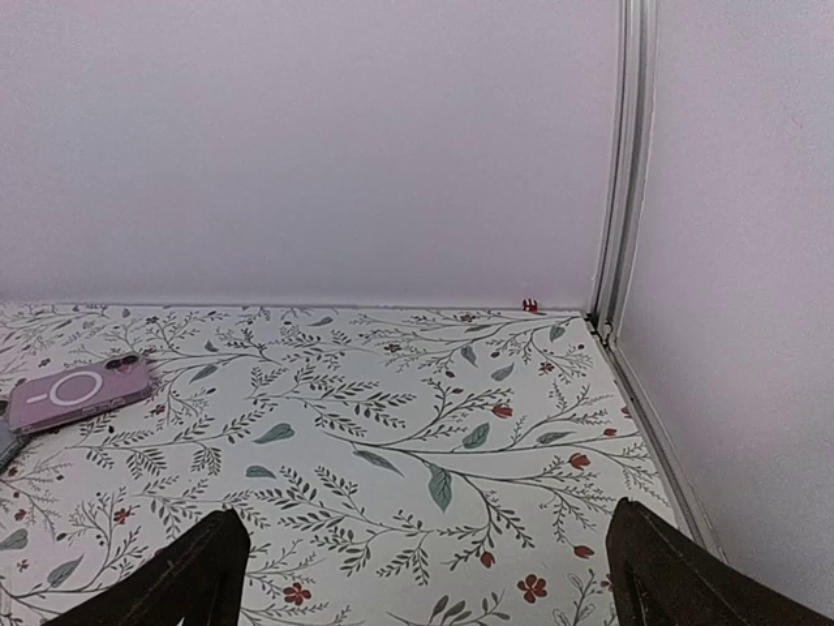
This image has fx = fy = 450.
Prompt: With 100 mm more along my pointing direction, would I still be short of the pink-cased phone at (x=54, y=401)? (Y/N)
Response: Y.

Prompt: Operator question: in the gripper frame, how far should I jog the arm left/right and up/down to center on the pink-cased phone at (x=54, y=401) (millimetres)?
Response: left 327; down 113

